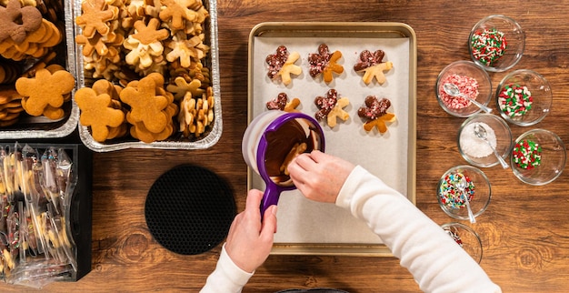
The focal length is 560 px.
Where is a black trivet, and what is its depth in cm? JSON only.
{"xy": [189, 209], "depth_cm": 115.4}
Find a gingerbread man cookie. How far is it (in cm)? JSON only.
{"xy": [146, 105], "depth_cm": 95.9}
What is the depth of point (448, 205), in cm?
115.9
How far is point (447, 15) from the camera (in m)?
1.159
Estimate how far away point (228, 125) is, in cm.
116.7
